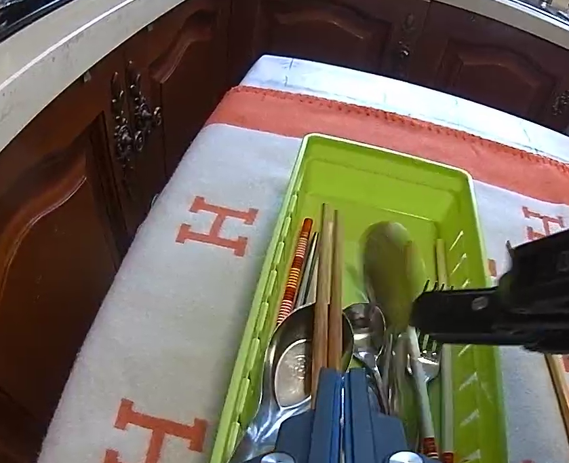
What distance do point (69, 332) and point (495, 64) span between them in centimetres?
84.6

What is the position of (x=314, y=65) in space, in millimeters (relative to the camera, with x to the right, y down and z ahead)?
(32, -207, 492)

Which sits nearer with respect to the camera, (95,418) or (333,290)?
(95,418)

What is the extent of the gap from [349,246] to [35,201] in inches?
10.47

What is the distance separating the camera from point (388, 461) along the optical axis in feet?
0.239

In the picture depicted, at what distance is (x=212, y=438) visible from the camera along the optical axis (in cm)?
18.0

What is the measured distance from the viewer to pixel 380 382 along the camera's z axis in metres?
0.199

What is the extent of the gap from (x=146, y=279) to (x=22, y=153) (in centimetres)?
16.0

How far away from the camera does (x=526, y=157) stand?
40.1 centimetres

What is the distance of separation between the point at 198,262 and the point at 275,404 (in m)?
0.107

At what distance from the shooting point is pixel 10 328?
0.957 ft

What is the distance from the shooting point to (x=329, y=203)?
0.978ft

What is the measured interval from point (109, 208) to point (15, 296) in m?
0.183

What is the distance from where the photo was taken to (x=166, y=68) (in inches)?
20.79

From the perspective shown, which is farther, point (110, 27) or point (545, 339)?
point (110, 27)

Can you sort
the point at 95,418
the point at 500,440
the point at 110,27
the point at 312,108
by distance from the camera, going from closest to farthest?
the point at 500,440 → the point at 95,418 → the point at 110,27 → the point at 312,108

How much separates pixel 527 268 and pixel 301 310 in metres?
0.146

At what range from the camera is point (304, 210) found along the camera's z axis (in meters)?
0.291

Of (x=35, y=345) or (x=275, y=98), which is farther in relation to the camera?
(x=275, y=98)

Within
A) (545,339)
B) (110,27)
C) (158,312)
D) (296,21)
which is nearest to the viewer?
(545,339)

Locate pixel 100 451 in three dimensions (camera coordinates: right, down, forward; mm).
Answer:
(-93, 102, 167)

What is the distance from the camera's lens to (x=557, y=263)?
7.9 centimetres

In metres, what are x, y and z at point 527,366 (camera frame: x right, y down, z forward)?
(0.153, 0.085, 0.223)
